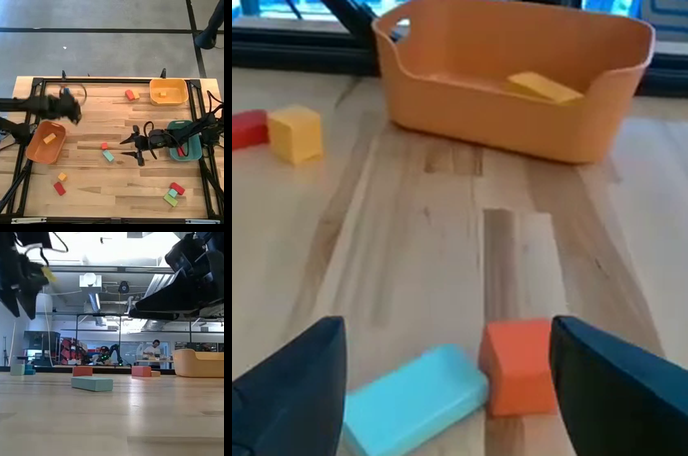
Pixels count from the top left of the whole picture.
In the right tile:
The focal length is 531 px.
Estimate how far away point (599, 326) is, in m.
0.27
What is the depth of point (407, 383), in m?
0.22
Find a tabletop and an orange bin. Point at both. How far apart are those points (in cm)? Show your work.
Tabletop: at (412, 212), depth ≈ 34.4 cm
Orange bin: at (514, 53), depth ≈ 48.7 cm
Difference in the image plane ≈ 18.4 cm
Depth difference = 48.7 - 34.4 = 14.3 cm
Straight-line distance = √(difference in the image plane² + depth difference²) = √(18.4² + 14.3²) = 23.3 cm
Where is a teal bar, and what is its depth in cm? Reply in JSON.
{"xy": [408, 406], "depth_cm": 21.2}
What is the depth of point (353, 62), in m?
0.53
